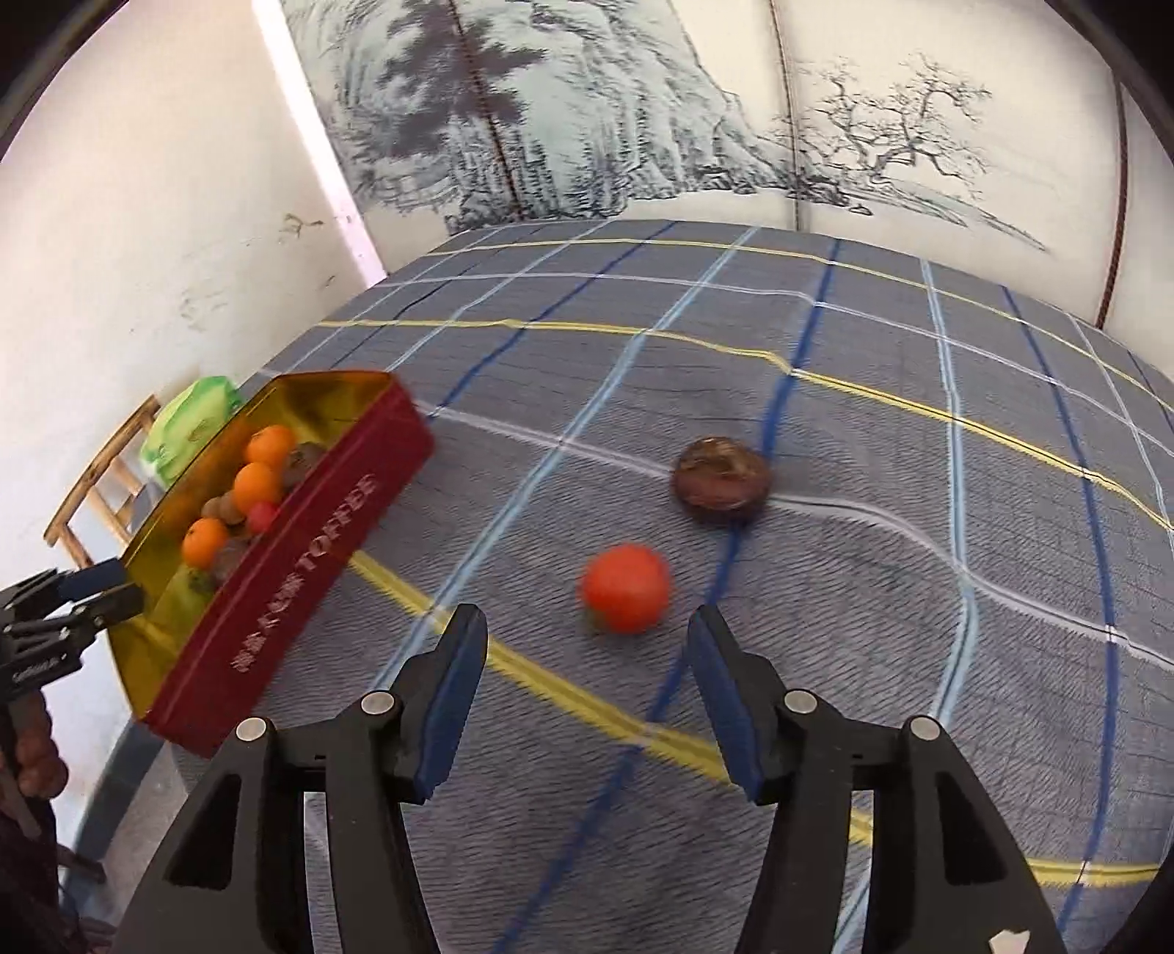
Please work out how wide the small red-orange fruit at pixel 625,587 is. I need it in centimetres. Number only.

3.2

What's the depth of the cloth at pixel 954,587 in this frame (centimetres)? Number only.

12.5

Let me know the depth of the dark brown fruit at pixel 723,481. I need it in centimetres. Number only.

17.1

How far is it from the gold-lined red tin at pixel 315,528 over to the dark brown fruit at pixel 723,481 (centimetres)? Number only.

18.8

